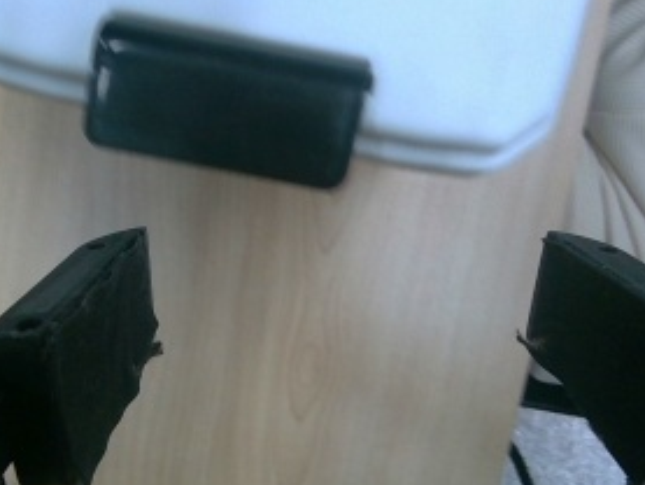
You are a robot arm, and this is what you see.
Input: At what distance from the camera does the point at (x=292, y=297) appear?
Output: 0.284m
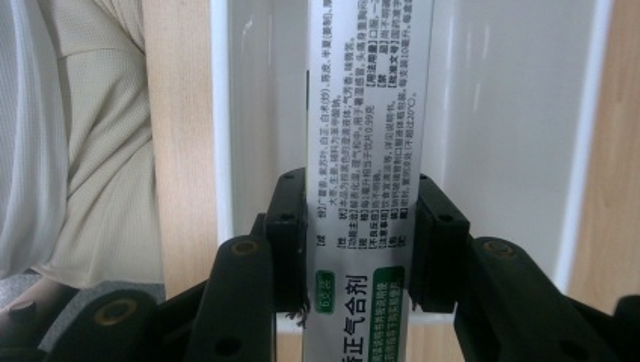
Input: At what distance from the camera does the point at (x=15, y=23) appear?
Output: 0.249m
